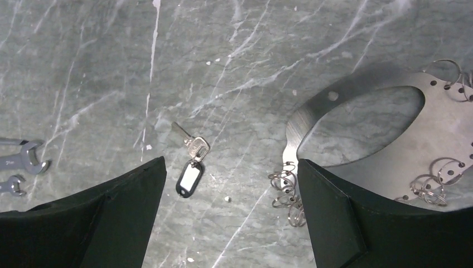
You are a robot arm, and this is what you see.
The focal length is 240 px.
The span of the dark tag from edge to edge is 2.2 centimetres.
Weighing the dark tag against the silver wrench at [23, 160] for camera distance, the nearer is the dark tag.
